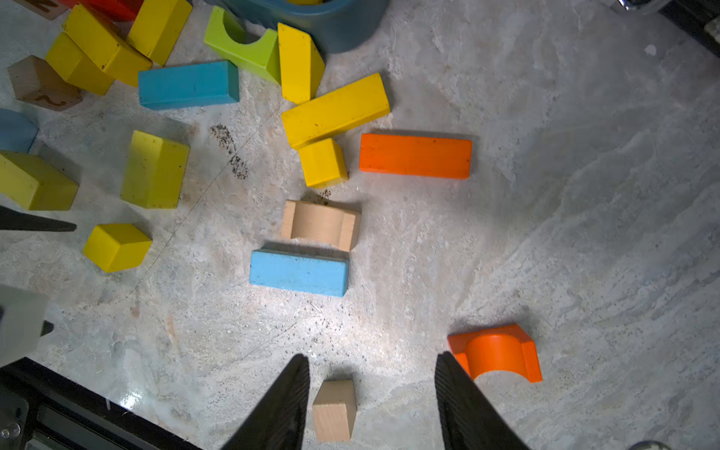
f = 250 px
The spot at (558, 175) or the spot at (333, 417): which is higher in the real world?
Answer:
The spot at (333, 417)
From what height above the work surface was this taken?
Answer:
226 mm
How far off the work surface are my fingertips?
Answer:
133 mm
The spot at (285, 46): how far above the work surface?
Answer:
29 mm
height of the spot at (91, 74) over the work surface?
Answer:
16 mm
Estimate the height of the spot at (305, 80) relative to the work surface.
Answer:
16 mm
